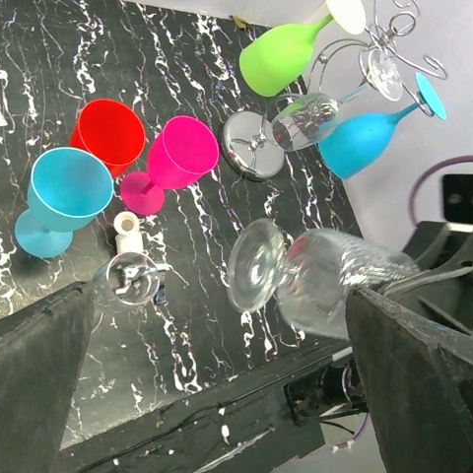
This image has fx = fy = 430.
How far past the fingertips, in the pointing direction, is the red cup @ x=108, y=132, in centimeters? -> Around 37.1 cm forward.
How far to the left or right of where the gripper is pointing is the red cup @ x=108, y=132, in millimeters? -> About 146 mm to the left.
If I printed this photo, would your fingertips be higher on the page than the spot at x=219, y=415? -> Yes.
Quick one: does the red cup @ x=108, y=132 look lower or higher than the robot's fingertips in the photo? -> The red cup @ x=108, y=132 is higher in the photo.
